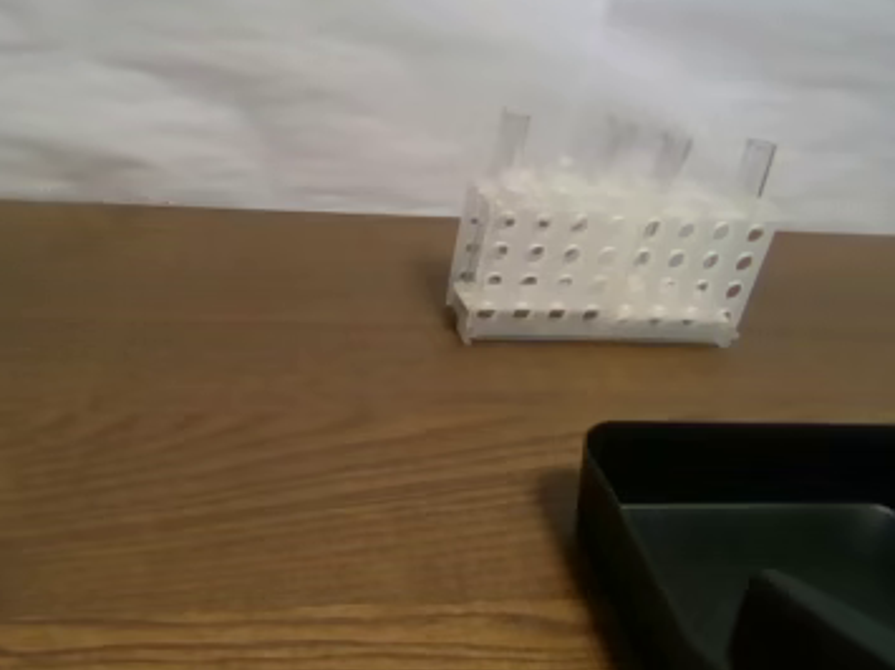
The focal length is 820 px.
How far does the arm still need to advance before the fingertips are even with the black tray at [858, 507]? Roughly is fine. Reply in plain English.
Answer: Measured along the approach axis, the fingertips are short of the black tray at [858, 507] by 10 inches.
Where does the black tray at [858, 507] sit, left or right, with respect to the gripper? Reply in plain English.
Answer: From the hand's current position, the black tray at [858, 507] is to the right.
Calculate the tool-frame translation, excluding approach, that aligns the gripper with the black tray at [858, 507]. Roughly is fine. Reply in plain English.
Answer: In the gripper's frame, pointing the fingers straight at the black tray at [858, 507] calls for a shift of 10 inches right and 7 inches down.
